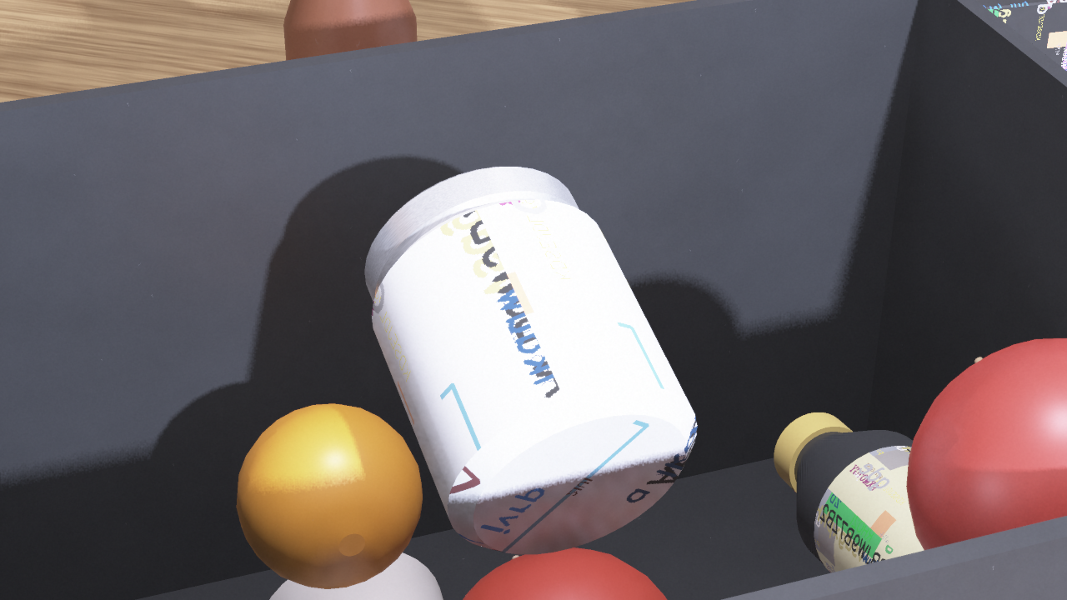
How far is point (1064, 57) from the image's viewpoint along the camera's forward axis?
83.1 centimetres

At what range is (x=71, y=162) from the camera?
0.634 metres

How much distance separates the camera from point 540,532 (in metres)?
0.583

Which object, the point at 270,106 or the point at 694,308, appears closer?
the point at 270,106

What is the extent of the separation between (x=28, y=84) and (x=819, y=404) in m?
0.539

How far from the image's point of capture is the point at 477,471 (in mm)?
550

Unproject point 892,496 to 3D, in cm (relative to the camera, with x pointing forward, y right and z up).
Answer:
(61.2, 11.5, -6.3)

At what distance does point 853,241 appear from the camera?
0.768 metres

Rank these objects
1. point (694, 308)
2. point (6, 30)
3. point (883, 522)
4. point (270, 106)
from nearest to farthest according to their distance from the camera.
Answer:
point (883, 522) < point (270, 106) < point (694, 308) < point (6, 30)

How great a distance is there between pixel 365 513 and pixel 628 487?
0.090 metres

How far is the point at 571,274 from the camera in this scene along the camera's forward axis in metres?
0.574

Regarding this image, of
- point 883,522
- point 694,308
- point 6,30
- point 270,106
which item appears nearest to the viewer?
point 883,522

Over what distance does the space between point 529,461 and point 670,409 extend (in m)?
0.045

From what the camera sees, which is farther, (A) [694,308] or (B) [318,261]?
(A) [694,308]

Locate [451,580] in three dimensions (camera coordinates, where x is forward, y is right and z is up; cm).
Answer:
(75.2, -3.2, -11.0)

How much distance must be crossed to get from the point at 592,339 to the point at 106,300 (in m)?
0.200

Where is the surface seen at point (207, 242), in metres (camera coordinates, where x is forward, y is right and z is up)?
(0.668, -0.114, 0.020)

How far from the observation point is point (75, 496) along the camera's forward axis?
27.82 inches

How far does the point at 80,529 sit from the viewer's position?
0.716 meters

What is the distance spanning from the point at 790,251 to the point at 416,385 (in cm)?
23.4

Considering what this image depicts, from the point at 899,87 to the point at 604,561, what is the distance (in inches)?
9.70

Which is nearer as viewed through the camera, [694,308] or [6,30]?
[694,308]

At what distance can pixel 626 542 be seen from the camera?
0.772 metres
